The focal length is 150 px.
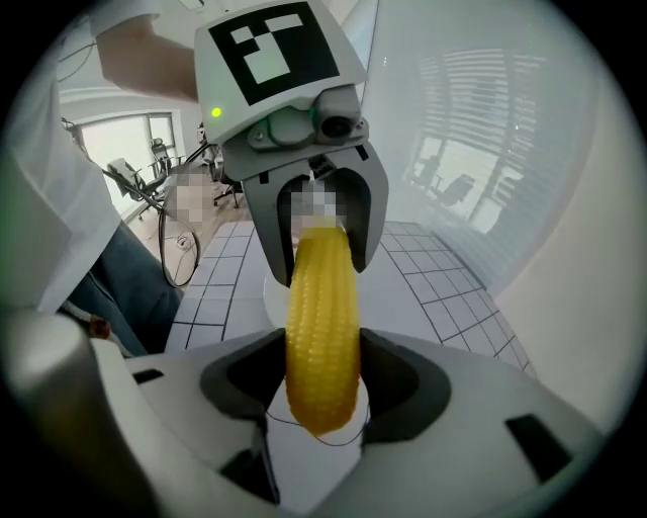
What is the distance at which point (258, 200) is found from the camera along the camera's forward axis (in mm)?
91

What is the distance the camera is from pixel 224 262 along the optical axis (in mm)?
255

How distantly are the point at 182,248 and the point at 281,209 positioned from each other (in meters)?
1.97

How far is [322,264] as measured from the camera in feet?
0.35

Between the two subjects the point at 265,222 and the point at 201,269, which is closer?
the point at 265,222

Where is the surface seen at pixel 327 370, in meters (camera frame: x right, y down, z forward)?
(0.002, 0.059, 0.066)

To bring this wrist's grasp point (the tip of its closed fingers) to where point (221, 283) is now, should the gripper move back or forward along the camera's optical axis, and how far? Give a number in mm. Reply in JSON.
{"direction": "forward", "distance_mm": 113}

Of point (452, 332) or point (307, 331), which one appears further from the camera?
point (452, 332)

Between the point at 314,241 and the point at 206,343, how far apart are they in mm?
190

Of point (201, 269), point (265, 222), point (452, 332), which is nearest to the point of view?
point (265, 222)

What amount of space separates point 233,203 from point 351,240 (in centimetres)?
251.5

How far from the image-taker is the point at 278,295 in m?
0.21

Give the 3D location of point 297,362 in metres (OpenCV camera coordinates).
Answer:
(-0.014, 0.057, 0.070)

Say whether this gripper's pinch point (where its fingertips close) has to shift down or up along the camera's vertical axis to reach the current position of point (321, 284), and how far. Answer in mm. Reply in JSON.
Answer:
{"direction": "up", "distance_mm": 34}

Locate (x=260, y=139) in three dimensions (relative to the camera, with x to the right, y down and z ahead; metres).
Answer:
(-0.037, -0.067, 0.072)

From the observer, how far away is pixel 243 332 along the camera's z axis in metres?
0.17

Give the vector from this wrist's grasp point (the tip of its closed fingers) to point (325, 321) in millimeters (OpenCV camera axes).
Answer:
(8, -15, -23)

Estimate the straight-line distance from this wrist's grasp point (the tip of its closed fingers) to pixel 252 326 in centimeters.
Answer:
11.8

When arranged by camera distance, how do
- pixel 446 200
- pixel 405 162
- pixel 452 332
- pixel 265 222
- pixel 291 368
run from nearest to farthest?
pixel 291 368
pixel 265 222
pixel 452 332
pixel 446 200
pixel 405 162

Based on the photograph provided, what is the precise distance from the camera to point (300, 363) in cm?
7.0

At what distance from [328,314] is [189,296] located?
0.24 m

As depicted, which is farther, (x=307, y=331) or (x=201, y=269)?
(x=201, y=269)

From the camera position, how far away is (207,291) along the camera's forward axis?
20.4cm

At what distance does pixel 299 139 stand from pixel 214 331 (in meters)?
0.23

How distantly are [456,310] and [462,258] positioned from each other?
0.20 meters

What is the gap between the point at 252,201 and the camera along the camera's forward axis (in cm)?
9.0

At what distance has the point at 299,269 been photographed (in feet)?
0.35
